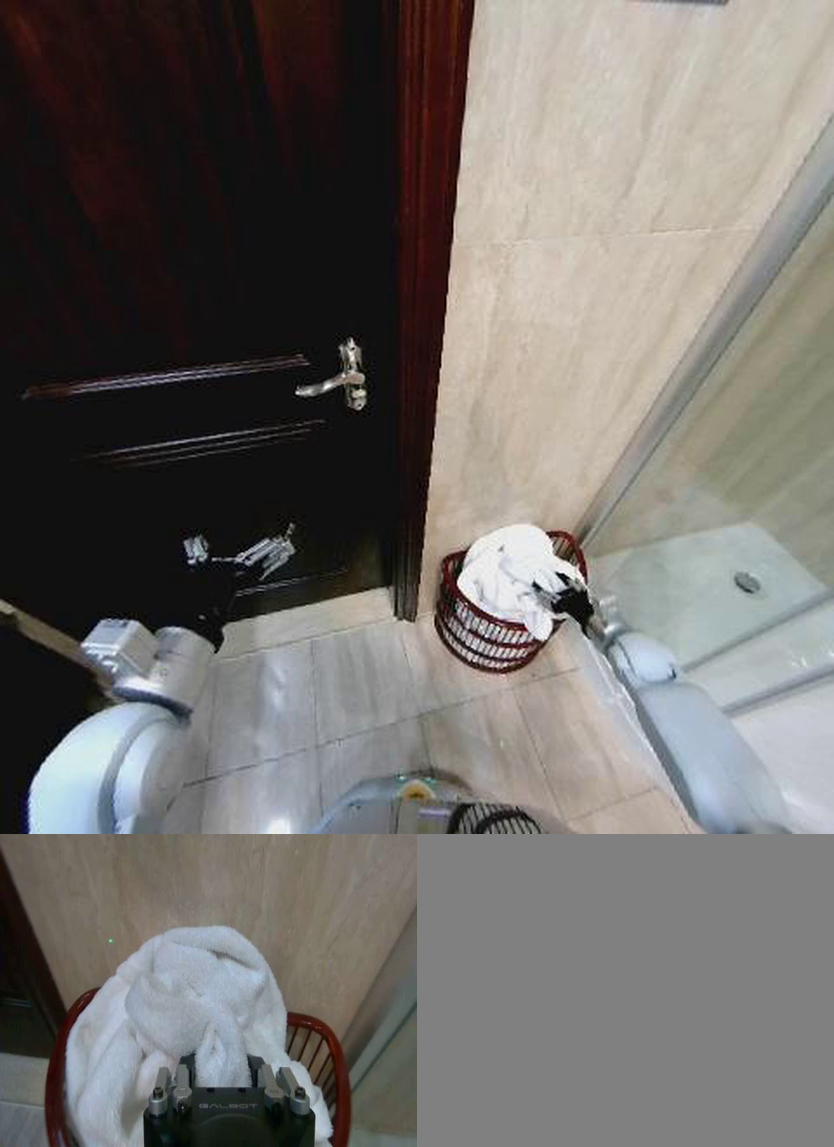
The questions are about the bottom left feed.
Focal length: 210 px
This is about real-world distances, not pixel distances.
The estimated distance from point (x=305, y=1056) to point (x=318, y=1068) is 3.0 cm.
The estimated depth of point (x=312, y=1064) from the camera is 36.1 cm.
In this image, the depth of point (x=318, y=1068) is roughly 36.1 cm.
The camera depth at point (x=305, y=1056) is 35.7 cm.
